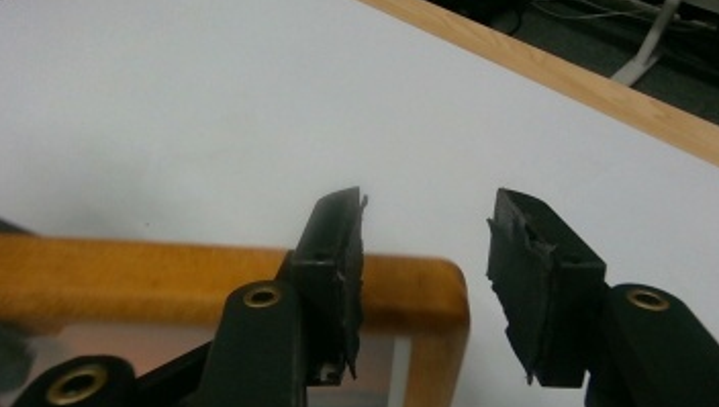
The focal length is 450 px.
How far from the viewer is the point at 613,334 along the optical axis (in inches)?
2.45

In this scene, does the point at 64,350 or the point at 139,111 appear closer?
the point at 64,350

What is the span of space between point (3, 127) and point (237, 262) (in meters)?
0.336

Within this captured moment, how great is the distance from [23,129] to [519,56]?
1.432 ft

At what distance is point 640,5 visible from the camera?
1.761 metres

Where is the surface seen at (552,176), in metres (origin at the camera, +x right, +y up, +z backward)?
(0.137, 0.019, -0.308)

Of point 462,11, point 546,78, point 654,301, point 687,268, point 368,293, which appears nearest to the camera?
point 654,301

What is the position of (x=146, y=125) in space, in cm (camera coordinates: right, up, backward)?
(-16.0, 5.8, -34.2)

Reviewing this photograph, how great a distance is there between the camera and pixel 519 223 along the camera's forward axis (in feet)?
0.283

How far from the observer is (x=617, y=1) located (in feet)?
5.955

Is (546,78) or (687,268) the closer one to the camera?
(687,268)

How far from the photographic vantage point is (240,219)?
28.4cm

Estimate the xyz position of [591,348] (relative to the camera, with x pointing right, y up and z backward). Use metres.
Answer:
(0.039, -0.024, -0.072)

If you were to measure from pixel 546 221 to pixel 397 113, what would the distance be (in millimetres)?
282

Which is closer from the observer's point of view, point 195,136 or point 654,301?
point 654,301

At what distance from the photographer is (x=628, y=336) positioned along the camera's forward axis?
59 mm

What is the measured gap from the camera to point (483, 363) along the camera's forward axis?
0.730ft

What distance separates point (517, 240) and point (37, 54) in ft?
1.533

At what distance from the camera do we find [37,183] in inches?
11.92

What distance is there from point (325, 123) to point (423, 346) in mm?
268

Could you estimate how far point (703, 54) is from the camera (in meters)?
1.556

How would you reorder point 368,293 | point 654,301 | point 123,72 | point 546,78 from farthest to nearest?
point 546,78
point 123,72
point 368,293
point 654,301

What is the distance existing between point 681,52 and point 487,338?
6.045 feet
